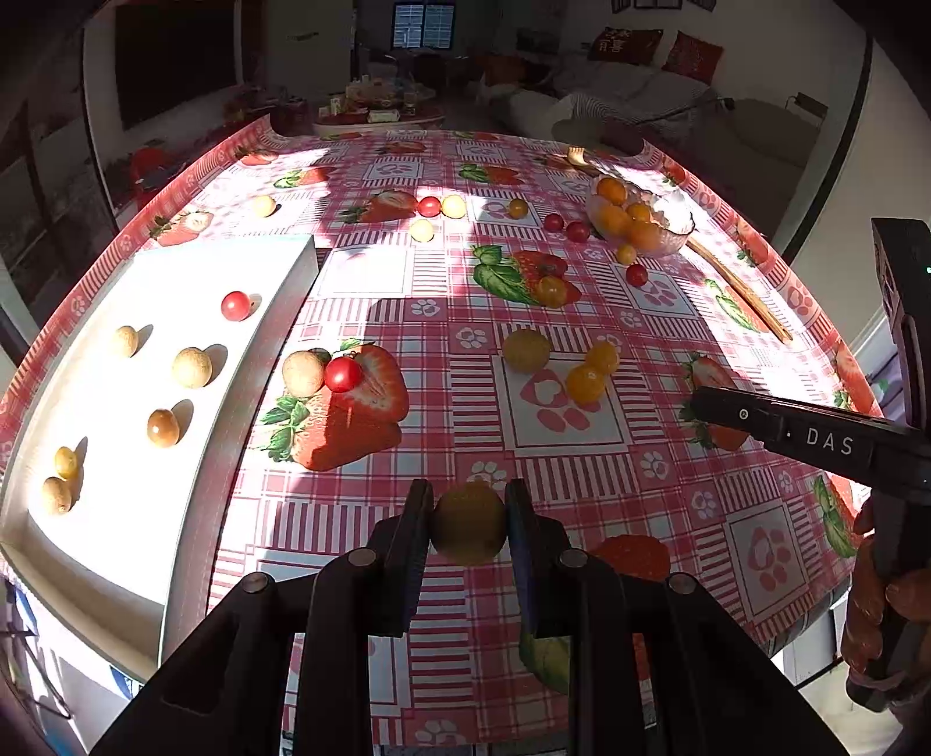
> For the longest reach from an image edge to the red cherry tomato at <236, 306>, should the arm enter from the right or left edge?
right
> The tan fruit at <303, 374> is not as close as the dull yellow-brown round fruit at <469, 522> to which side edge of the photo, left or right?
right
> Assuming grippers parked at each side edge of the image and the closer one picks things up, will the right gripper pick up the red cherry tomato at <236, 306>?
no
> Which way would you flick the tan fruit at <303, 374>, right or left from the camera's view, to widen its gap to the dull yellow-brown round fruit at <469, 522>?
left
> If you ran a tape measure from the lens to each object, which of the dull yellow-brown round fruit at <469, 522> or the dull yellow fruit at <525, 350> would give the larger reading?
the dull yellow fruit
